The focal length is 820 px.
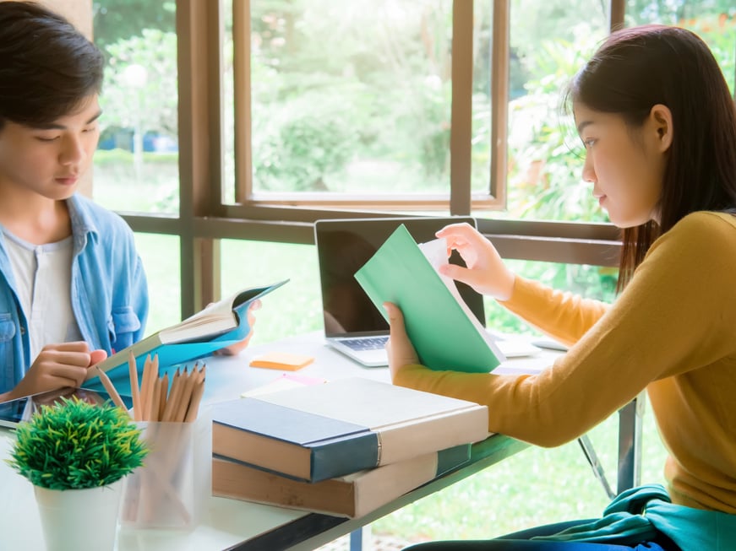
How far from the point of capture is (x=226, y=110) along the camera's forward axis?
281cm

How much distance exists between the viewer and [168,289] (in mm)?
3669

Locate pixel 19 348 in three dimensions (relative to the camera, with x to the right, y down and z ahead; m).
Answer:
(-0.68, 0.14, 1.61)

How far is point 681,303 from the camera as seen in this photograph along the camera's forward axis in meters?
1.02

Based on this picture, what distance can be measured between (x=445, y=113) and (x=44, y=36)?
1.78 m

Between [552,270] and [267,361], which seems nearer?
[267,361]

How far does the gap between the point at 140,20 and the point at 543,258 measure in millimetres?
2173

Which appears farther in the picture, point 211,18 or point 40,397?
point 211,18

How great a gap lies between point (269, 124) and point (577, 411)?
2335 millimetres

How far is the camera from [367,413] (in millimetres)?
969

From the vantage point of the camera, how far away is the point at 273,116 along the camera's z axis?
3179 mm

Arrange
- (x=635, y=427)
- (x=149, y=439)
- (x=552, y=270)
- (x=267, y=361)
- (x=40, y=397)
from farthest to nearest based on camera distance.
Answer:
(x=552, y=270), (x=635, y=427), (x=267, y=361), (x=40, y=397), (x=149, y=439)

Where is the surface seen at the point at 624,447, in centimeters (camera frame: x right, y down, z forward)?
(65, 44, 209)

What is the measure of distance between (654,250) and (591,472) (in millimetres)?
2181

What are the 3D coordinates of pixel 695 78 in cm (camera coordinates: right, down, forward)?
(47, -28, 117)

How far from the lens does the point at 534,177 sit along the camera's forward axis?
2.80m

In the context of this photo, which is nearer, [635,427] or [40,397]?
[40,397]

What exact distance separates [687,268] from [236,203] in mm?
1962

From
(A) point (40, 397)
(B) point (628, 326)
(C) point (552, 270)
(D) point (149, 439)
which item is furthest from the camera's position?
(C) point (552, 270)

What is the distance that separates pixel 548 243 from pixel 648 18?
0.90 meters

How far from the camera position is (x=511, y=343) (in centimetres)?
177

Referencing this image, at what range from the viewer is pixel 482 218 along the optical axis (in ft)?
7.49

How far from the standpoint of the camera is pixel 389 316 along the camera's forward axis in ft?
4.22
